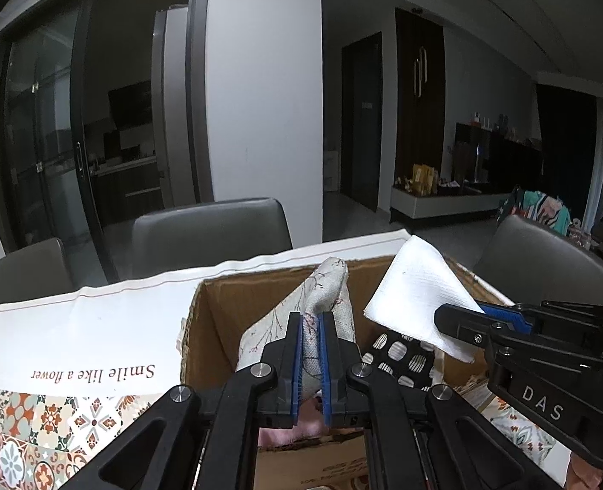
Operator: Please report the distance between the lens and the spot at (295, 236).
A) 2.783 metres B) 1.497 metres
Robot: B)
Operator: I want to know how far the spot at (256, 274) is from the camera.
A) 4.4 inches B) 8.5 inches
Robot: B)
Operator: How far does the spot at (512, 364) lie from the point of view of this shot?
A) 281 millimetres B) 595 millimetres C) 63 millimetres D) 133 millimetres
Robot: C)
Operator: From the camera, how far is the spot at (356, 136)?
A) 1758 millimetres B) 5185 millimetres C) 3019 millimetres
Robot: C)
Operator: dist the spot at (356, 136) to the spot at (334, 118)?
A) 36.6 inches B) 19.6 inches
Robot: B)
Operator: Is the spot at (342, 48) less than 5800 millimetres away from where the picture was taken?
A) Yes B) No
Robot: A)
